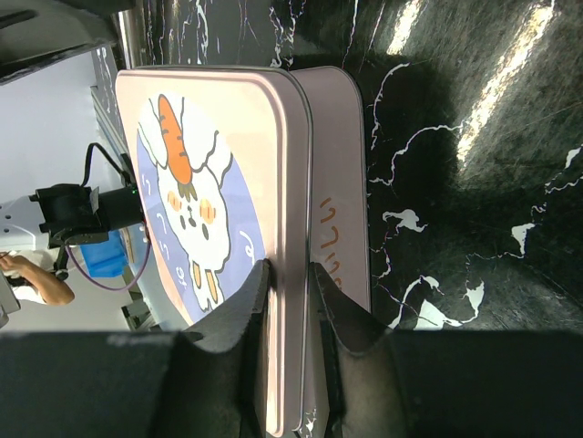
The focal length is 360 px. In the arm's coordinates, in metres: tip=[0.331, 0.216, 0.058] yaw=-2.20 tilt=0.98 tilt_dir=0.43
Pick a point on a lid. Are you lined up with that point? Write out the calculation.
Lid: pixel (219, 137)
Going straight down, the gripper lands at: (341, 247)
Offset right in the picture ≈ -0.038 m
Offset up in the picture ≈ 0.050 m
Picture right, in the arm's axes = (cos(yaw), sin(yaw)) = (cos(-2.20), sin(-2.20)) = (-0.589, -0.808)
Picture up, in the arm's axes = (-sin(yaw), cos(yaw)) = (0.808, -0.589)
Move = offset right · picture right + offset up · picture up = -0.038 · (-0.589, -0.808) + 0.050 · (0.808, -0.589) = (0.063, 0.001) m
New position = tip + move = (0.331, 0.216) + (0.063, 0.001) = (0.394, 0.217) m
Distance to move = √(0.063² + 0.001²) = 0.063 m
Lined up (within 0.02 m)? 0.063 ≥ 0.02, so no
